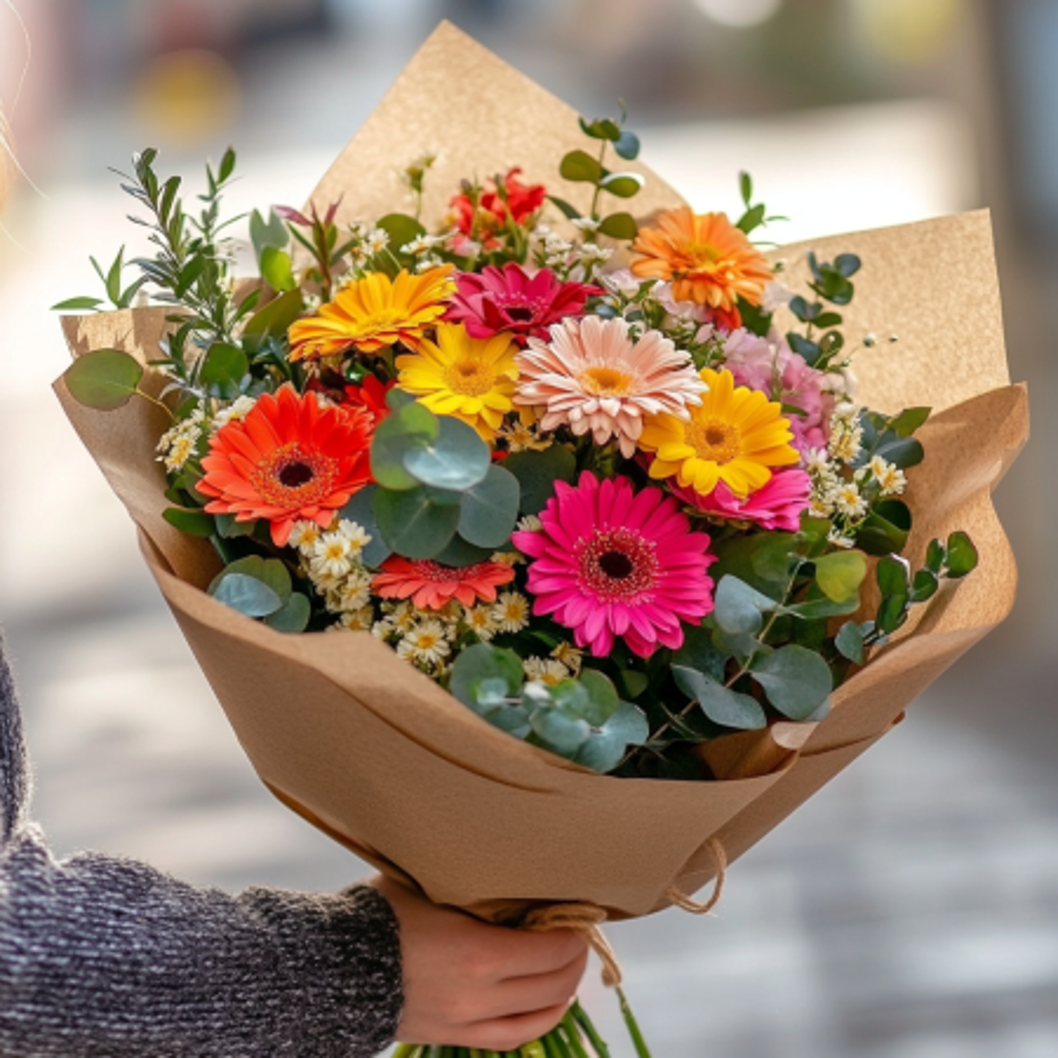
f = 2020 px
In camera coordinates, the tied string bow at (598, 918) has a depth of 108.0cm.
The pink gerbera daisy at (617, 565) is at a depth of 96.9cm.
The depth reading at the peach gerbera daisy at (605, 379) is 98.0cm.
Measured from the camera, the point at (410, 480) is 91.4cm away.
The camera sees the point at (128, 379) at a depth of 105.0cm.
